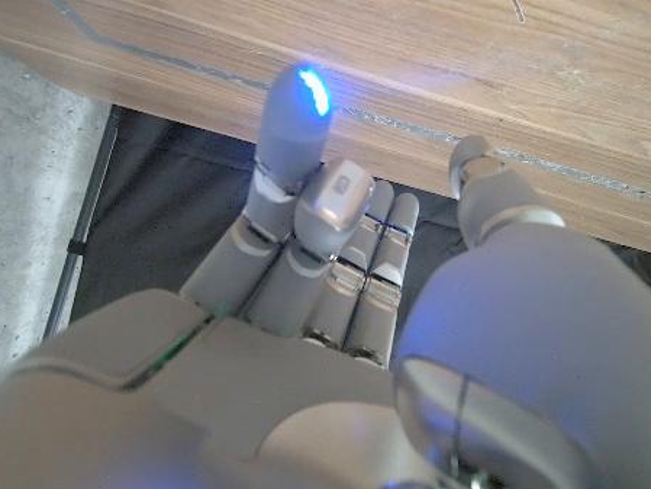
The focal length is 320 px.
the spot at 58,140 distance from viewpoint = 0.64 metres
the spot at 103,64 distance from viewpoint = 0.45 metres
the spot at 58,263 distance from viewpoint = 0.66 metres
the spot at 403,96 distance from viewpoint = 0.32 metres
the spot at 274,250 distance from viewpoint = 0.10 metres
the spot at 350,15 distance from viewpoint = 0.23 metres
